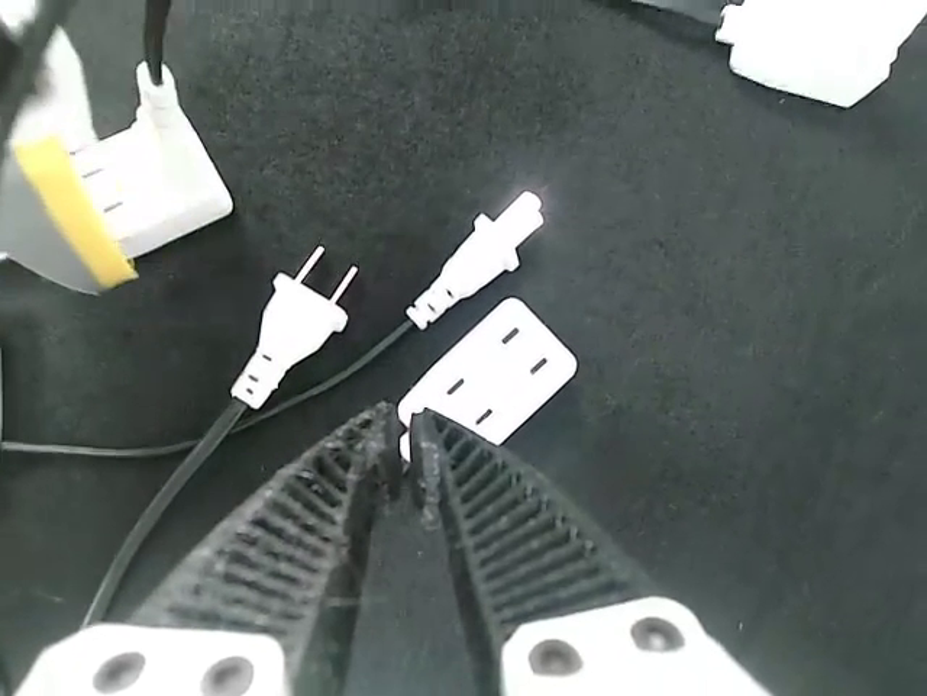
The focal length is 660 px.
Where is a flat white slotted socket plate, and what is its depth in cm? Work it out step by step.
Pixel: (493, 364)
Endpoints: (451, 350), (522, 423)
Span in the image = √((522 - 451)² + (423 - 350)²) = 102 px
True span ≈ 2.9 cm
Depth = focal length · true span / span in the image = 660 · 2.9 / 102 = 18.8 cm
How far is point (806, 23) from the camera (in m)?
0.217
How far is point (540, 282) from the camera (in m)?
0.214
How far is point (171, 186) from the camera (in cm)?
19.4
